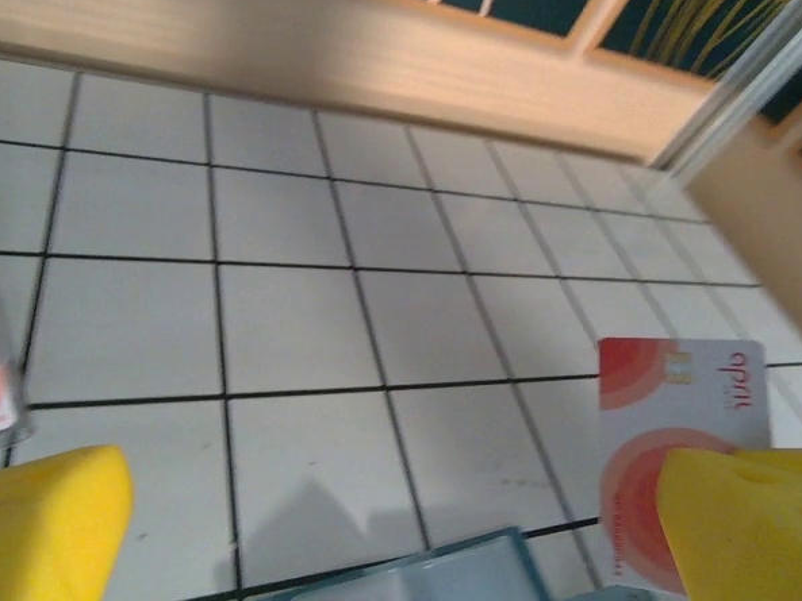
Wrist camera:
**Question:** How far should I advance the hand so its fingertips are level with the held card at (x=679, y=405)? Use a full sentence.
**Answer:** Measured along the approach axis, the fingertips are short of the held card at (x=679, y=405) by 8.0 cm.

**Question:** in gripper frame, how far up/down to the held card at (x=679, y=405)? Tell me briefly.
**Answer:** Shift 5.1 cm down.

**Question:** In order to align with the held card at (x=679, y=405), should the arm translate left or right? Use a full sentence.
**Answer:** In the photo, the held card at (x=679, y=405) is found to the right of the gripper.

